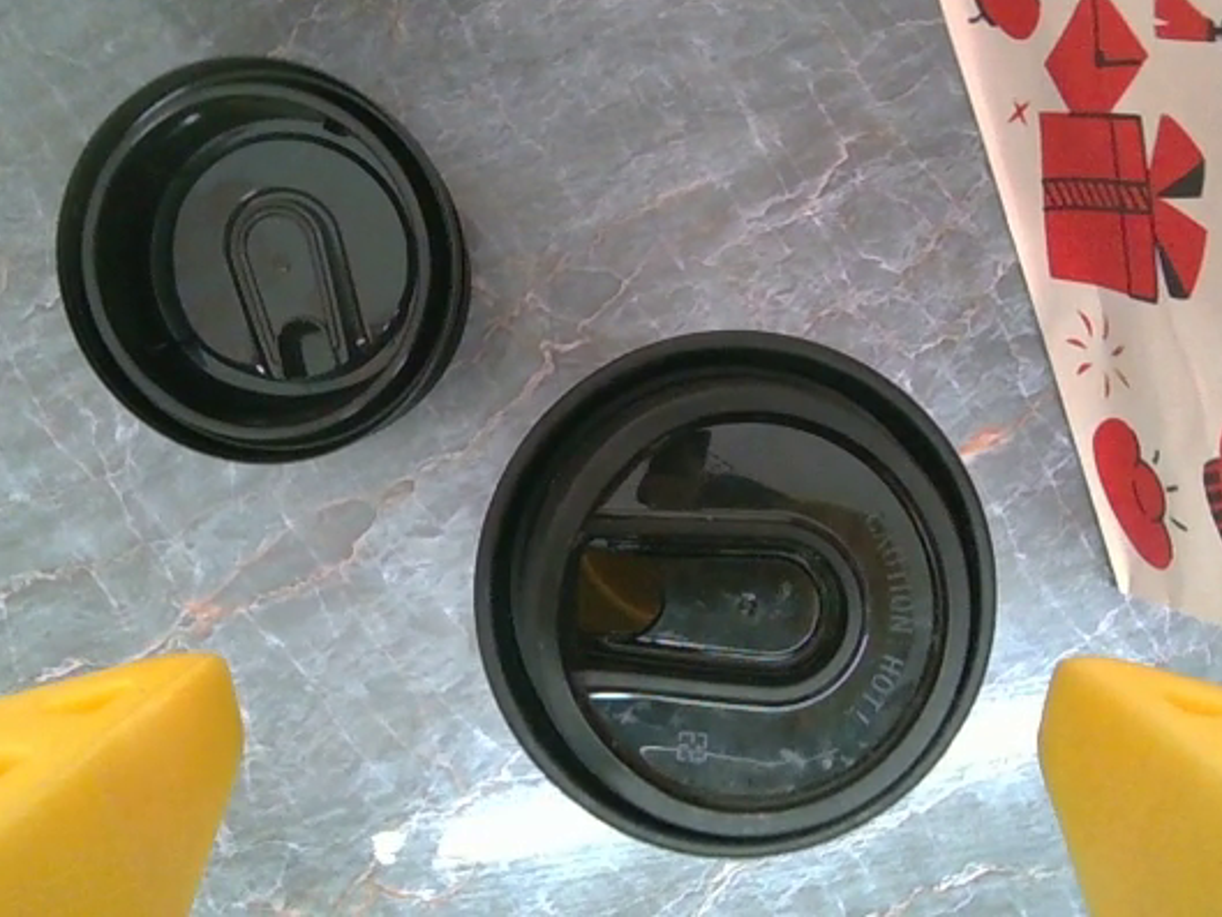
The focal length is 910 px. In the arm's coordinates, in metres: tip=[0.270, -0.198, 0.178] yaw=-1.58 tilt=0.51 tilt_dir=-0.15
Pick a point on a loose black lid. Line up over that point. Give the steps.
Loose black lid: pixel (262, 259)
Where the gripper would land: (597, 516)
Error right in the image ≈ -0.081 m
Error up in the image ≈ 0.068 m
Image right, in the arm's axes = (cos(yaw), sin(yaw)) = (cos(-1.58), sin(-1.58)) = (-0.009, -1.000)
Image up, in the arm's axes = (-sin(yaw), cos(yaw)) = (1.000, -0.009)
Move = error right × image right + error up × image up = -0.081 × (-0.009, -1.000) + 0.068 × (1.000, -0.009) = (0.069, 0.080) m
Goal = tip + move = (0.270, -0.198) + (0.069, 0.080) = (0.339, -0.118) m
Distance to move = √(0.069² + 0.080²) = 0.106 m
Lined up before the move (within 0.02 m)? 0.106 ≥ 0.02, so no
